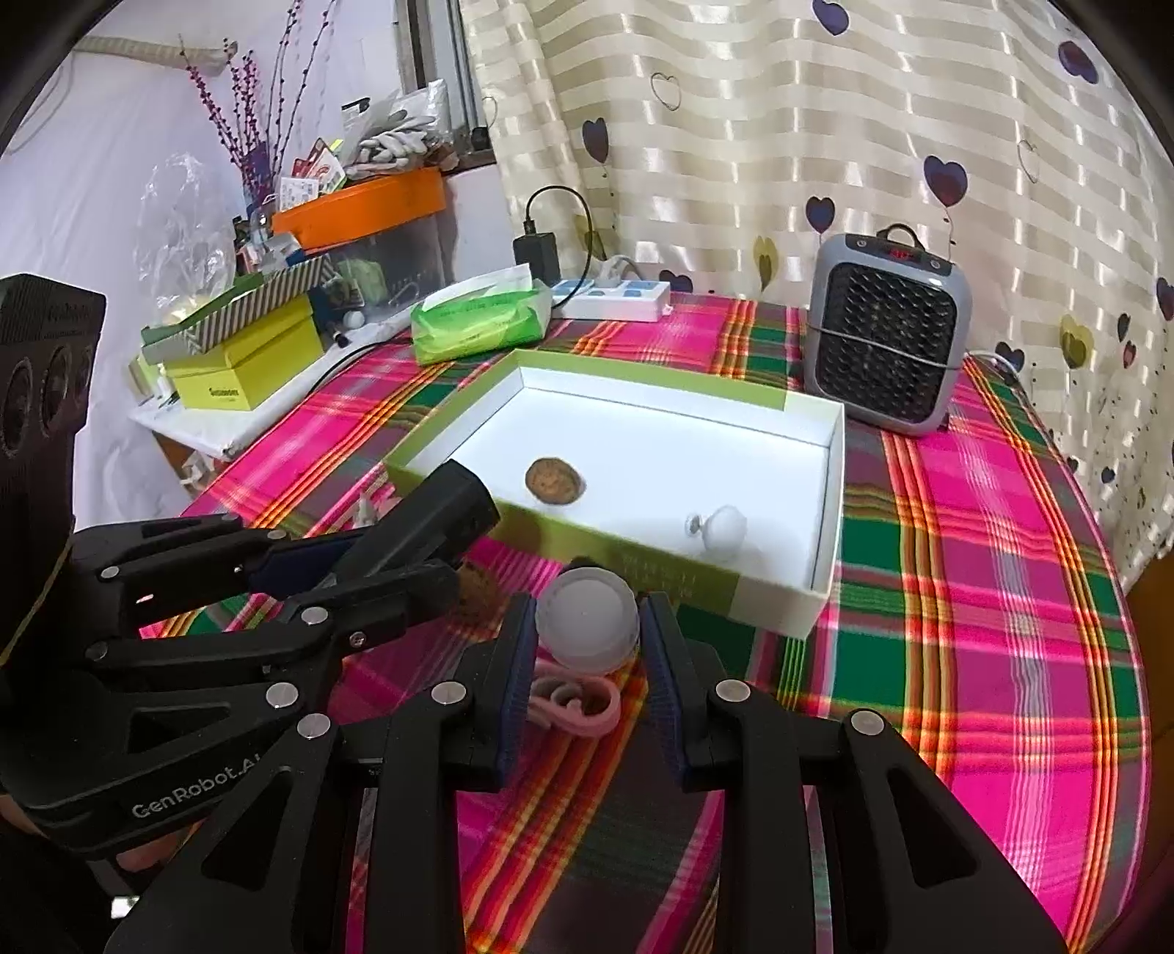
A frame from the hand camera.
Q: If you slide a sheet of paper up over the printed photo from its bottom edge, which of the grey fan heater located at (890, 306) or the cookie located at (552, 478) gets hidden first?
A: the cookie
Q: If this image were mirrored left-to-right, would the frosted white round cap located at (585, 617) then be to the right or left of the grey fan heater located at (890, 306)?
A: right
Q: Would the grey fan heater located at (890, 306) need a longer hook than the frosted white round cap located at (585, 617) to pull it in to the camera?
A: yes
Q: To find the grey fan heater located at (890, 306) in the image after spotting the cookie located at (552, 478), should I look right or left?
A: right
Q: If a sensor reports each object's distance from the lens in meters, which reading would be lower, the grey fan heater located at (890, 306) or the frosted white round cap located at (585, 617)?
A: the frosted white round cap
